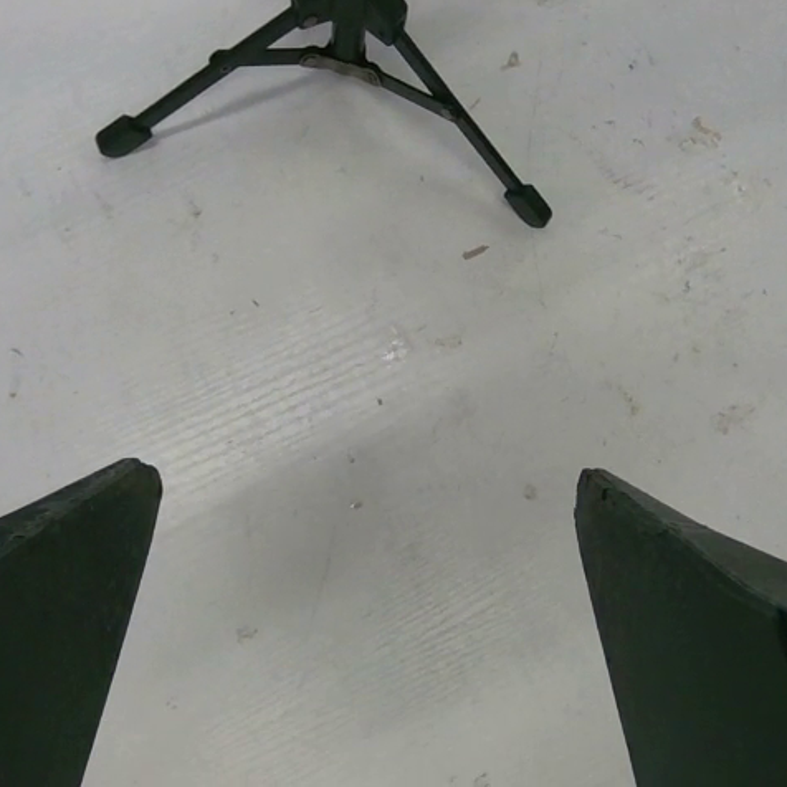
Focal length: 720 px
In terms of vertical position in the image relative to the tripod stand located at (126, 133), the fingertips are further down.
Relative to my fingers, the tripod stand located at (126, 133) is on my left.
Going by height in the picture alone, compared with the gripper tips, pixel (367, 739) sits lower.
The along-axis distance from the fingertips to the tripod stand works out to 19.1 cm.
